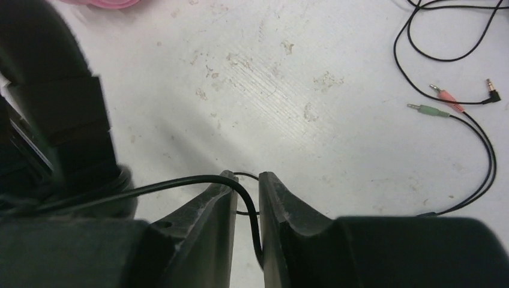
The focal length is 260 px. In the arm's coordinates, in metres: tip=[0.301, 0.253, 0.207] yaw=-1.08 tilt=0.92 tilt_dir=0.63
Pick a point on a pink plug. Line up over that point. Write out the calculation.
Pink plug: at (442, 94)
Going straight down, the gripper lands at: (278, 162)
Offset right in the picture ≈ 0.198 m
Offset up in the picture ≈ 0.081 m
Picture right, in the arm's axes = (cos(yaw), sin(yaw)) = (cos(-1.08), sin(-1.08)) = (0.471, -0.882)
Picture up, in the arm's axes = (-sin(yaw), cos(yaw)) = (0.882, 0.471)
Move = offset right · picture right + offset up · picture up = 0.198 · (0.471, -0.882) + 0.081 · (0.882, 0.471) = (0.165, -0.136) m
Target = tip + move = (0.301, 0.253) + (0.165, -0.136) = (0.466, 0.117) m
Length of the move = √(0.165² + (-0.136)²) = 0.214 m
Lined up before the move (within 0.02 m)? 0.214 ≥ 0.02, so no
